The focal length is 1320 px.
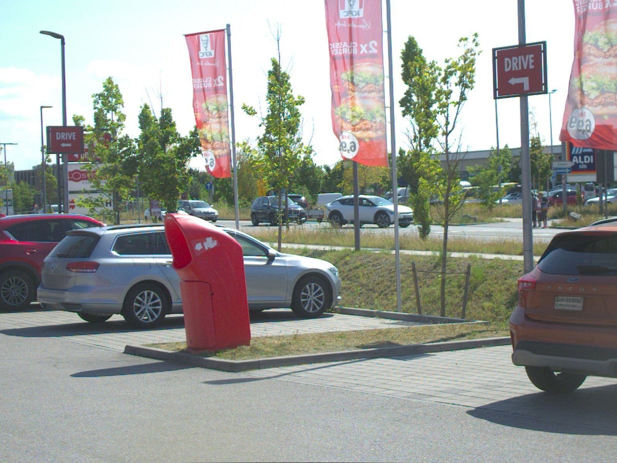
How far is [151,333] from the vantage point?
17.9m

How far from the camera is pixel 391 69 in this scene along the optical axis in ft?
94.9

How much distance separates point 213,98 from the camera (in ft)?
118

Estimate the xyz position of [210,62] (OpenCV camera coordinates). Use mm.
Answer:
(-2672, -4581, 36042)

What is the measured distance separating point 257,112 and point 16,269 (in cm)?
1000

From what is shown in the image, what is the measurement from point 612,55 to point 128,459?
16468 mm

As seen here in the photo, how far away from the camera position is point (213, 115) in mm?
36065

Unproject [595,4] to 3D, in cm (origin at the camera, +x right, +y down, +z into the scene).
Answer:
(506, -398, 2334)

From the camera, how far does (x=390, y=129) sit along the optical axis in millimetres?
28920

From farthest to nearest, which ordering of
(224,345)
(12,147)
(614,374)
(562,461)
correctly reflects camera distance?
(12,147) → (224,345) → (614,374) → (562,461)

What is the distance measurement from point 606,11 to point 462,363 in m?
11.1

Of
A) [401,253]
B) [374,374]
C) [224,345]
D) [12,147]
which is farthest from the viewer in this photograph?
[12,147]

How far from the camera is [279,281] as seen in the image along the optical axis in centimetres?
1946

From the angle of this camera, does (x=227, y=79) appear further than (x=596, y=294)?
Yes

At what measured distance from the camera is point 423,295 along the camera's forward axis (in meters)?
31.0

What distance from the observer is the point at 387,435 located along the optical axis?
30.9 feet

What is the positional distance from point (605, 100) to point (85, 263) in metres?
9.89

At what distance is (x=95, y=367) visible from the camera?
1395 cm

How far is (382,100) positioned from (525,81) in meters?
12.1

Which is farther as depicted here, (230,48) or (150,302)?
(230,48)

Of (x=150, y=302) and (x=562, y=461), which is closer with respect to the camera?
(x=562, y=461)

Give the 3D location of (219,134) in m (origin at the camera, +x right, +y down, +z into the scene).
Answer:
(-2.43, -2.64, 36.05)

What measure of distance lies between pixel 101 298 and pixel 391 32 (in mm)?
12929
